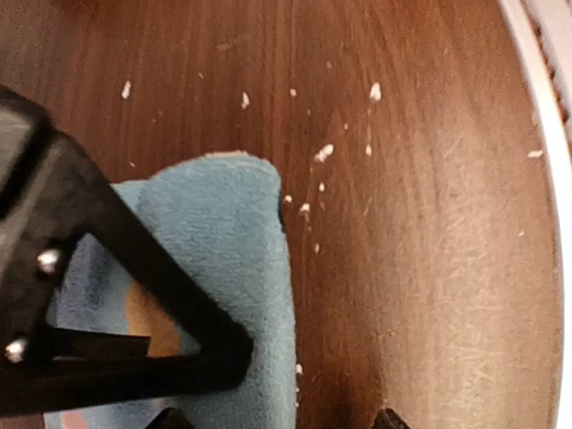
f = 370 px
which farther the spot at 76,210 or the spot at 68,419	The spot at 68,419
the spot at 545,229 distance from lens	11.6 cm
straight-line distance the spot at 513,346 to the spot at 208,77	16.6 cm
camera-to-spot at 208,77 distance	15.4 cm
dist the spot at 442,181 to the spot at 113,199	11.0 cm
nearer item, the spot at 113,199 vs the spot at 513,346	The spot at 113,199
